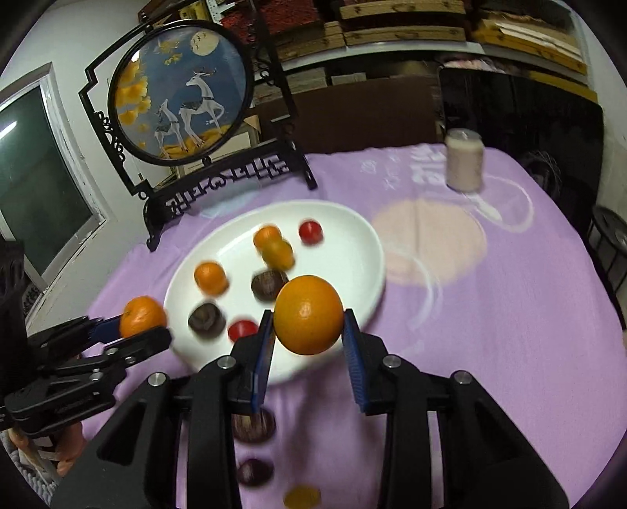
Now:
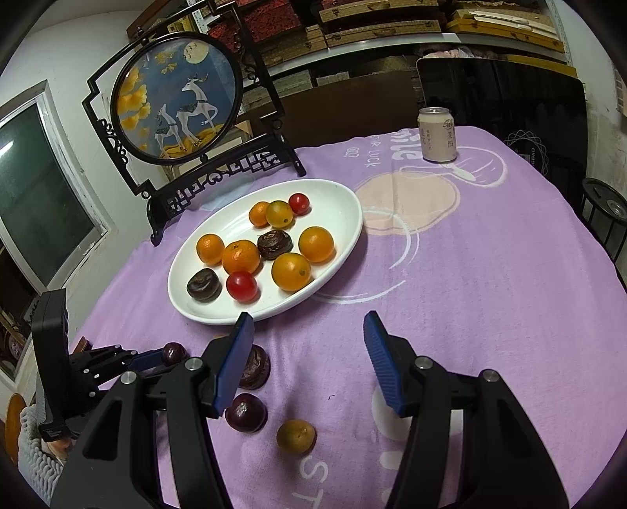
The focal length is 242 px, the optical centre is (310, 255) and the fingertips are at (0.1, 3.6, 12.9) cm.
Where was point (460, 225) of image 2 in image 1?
[486, 281]
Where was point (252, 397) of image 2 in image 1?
[258, 461]
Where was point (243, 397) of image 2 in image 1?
[249, 461]
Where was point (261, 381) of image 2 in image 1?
[268, 441]
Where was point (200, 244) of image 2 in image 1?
[198, 273]
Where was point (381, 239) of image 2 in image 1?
[401, 290]
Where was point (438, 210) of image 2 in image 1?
[464, 258]
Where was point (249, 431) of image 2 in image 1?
[255, 488]
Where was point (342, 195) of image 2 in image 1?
[358, 226]
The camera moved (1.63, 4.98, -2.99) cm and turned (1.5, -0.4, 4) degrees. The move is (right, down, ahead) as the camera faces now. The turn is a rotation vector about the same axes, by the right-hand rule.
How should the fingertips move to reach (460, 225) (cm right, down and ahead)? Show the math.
In image 1: (486, 281)
Lens distortion: too large to triangulate
Depth by eye ≈ 22.4 cm
Right of the camera ≈ 16.3 cm
Down from the camera ≈ -3.3 cm
Offset = (right, down, depth) − fingertips = (16.3, -3.3, 22.4) − (0.1, 3.6, 12.9) = (16.2, -6.9, 9.5) cm
If I closed now, would that point be between the fingertips? no
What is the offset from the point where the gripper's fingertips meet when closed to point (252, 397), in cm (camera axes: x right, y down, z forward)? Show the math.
In image 1: (258, 461)
Lens distortion: too large to triangulate
Depth by eye ≈ 15.1 cm
Right of the camera ≈ -4.2 cm
Down from the camera ≈ 10.3 cm
Offset = (right, down, depth) − fingertips = (-4.2, 10.3, 15.1) − (0.1, 3.6, 12.9) = (-4.3, 6.7, 2.2) cm
If I closed now, would that point be between the fingertips? no
